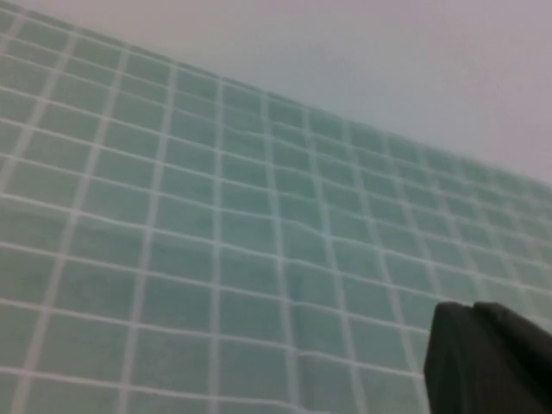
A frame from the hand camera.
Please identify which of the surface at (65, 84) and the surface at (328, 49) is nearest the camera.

the surface at (65, 84)

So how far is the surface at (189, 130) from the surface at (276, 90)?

approx. 0.156 m

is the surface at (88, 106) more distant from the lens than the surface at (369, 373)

yes

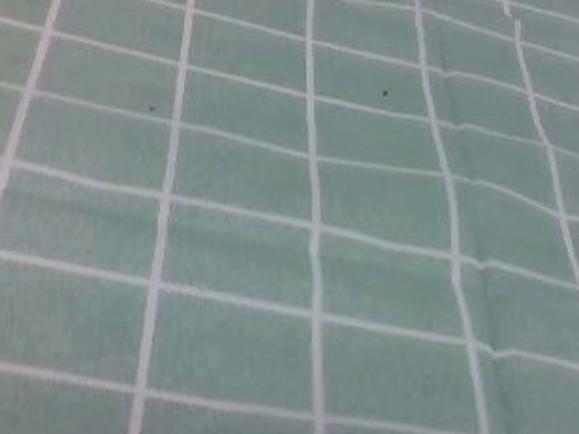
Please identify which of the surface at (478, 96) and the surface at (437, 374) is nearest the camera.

the surface at (437, 374)

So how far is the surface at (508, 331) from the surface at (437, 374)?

approx. 0.041 m

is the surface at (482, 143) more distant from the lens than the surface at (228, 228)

yes

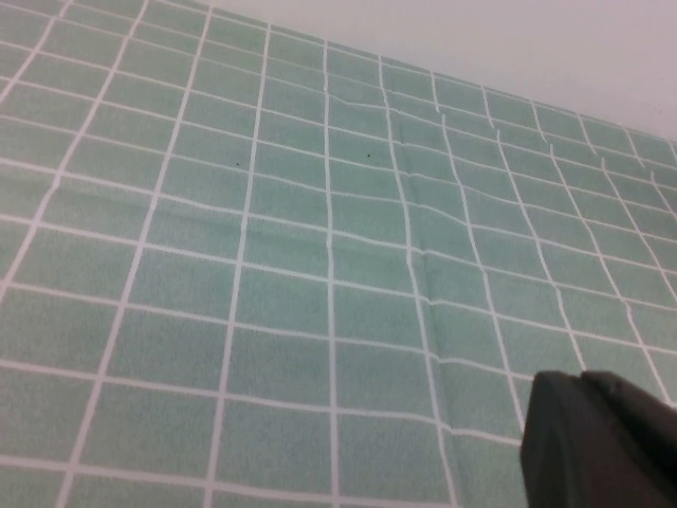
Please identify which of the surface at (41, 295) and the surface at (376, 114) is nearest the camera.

the surface at (41, 295)

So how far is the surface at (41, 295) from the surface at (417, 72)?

approx. 0.433 m

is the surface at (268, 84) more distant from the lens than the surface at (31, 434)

yes

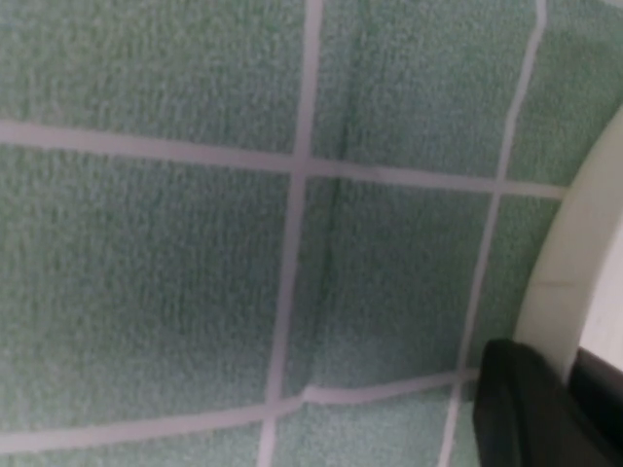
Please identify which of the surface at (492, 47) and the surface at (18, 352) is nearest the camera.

the surface at (18, 352)

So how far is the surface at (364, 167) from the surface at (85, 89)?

approx. 0.051 m

